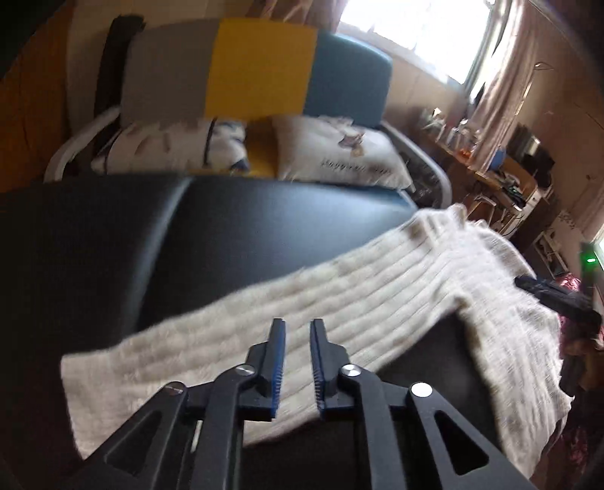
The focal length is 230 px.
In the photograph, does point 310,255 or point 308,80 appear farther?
point 308,80

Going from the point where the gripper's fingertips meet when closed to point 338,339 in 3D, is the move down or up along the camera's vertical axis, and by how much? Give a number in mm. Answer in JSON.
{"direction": "down", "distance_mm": 28}

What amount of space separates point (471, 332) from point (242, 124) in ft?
2.862

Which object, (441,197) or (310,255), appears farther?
(441,197)

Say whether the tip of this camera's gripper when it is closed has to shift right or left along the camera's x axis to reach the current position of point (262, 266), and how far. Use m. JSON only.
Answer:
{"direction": "left", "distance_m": 0.032}

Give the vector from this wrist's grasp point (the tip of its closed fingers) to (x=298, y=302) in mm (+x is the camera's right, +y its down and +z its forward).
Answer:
(1, 1, 61)

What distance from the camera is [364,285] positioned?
0.710 ft

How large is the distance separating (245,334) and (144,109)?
3.161 feet

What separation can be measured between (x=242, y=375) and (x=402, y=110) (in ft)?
4.936

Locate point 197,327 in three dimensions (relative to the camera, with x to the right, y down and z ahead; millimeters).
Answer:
(-77, 52, 162)

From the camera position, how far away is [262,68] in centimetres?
62.9

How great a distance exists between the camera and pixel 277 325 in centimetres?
11.1

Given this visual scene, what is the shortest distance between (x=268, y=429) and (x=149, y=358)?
99 mm

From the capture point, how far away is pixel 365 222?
0.286 meters

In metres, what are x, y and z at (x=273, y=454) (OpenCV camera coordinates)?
(-0.016, 0.130, 0.114)

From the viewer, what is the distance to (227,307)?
0.178 meters

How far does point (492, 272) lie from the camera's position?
283 mm

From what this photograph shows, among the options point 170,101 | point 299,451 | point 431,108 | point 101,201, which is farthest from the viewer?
point 431,108

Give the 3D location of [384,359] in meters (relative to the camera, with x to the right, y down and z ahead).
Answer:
(0.071, 0.082, 0.170)

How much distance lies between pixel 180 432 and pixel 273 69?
962 millimetres

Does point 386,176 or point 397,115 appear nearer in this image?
point 386,176

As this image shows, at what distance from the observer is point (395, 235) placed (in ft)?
0.913

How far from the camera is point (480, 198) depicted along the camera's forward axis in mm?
972

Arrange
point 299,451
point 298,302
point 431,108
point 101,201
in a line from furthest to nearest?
point 431,108
point 101,201
point 298,302
point 299,451

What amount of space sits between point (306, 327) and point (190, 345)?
91 mm

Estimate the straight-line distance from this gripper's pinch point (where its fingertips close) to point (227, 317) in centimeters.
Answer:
6.9

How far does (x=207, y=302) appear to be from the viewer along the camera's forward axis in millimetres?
180
